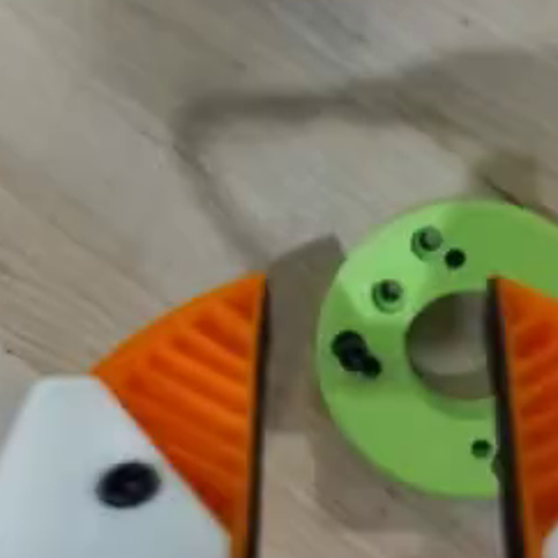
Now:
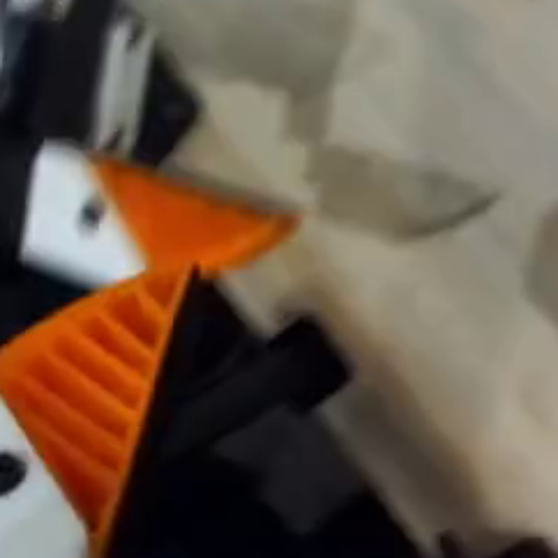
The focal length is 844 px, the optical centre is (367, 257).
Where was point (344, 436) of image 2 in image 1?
out of view
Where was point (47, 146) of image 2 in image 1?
out of view
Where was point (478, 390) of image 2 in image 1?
out of view
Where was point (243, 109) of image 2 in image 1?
out of view
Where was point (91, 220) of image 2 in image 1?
out of view
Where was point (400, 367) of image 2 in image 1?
out of view
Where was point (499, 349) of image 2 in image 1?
out of view
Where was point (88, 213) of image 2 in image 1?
out of view
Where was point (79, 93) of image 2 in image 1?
out of view
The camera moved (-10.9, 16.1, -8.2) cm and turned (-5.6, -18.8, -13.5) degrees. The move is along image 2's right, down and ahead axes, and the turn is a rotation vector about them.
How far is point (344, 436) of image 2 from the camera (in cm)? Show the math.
Match in image 1: out of view, so can't triangulate
Depth ≈ 48.1 cm
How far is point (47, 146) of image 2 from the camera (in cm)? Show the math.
Match in image 1: out of view, so can't triangulate
Depth ≈ 29.5 cm
